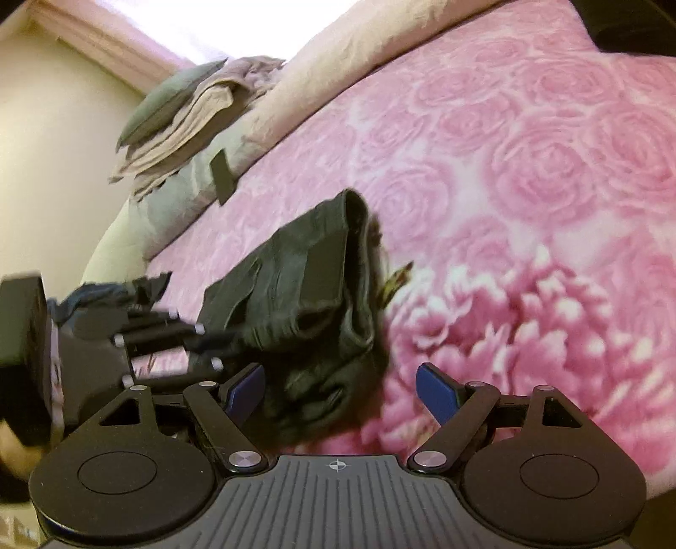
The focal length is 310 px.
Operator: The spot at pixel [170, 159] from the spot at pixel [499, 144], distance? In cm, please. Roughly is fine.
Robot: Looks like 92 cm.
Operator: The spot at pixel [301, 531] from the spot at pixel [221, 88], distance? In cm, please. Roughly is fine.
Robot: Looks like 92 cm.
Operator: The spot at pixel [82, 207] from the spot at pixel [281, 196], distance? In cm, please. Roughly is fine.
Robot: Looks like 139 cm.
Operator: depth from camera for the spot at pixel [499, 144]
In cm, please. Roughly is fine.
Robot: Its depth is about 25 cm.
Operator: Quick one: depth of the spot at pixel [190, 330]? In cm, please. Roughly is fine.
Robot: Roughly 25 cm from the viewpoint.
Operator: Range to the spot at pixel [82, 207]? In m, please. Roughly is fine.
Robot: About 1.21 m.
